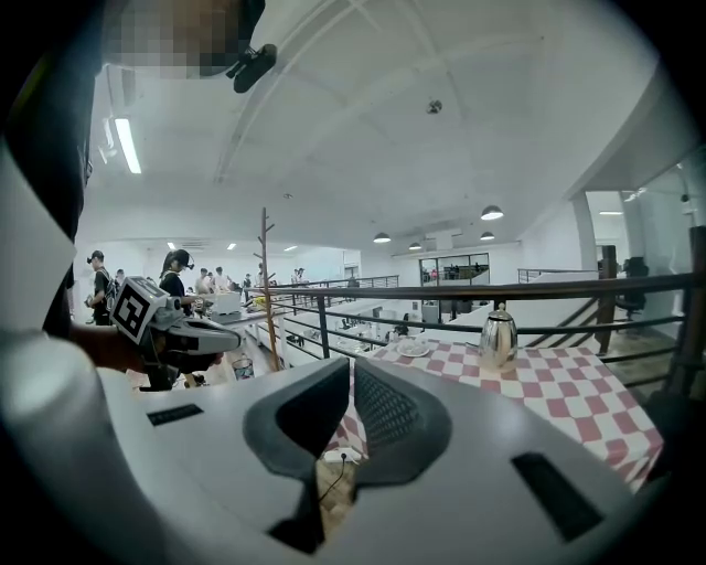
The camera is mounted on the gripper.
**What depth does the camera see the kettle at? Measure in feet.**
1.5

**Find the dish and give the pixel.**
(416, 348)

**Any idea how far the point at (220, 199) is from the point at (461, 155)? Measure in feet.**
18.3

